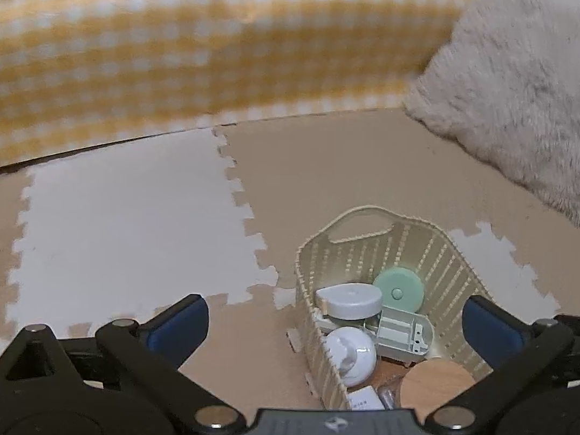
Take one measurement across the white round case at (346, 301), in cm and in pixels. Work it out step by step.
True span ≈ 5.4 cm
Endpoints: (319, 301), (382, 301)
Span in pixels = 382 − 319 = 63 px
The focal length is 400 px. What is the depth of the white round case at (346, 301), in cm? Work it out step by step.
Depth = focal length × true span ÷ span in pixels = 400 × 5.4 ÷ 63 = 34.3 cm
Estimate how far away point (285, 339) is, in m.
0.345
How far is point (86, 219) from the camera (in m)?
0.405
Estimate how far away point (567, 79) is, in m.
0.455
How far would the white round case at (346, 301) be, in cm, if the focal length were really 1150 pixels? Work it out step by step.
Depth = focal length × true span ÷ span in pixels = 1150 × 5.4 ÷ 63 = 98.6 cm
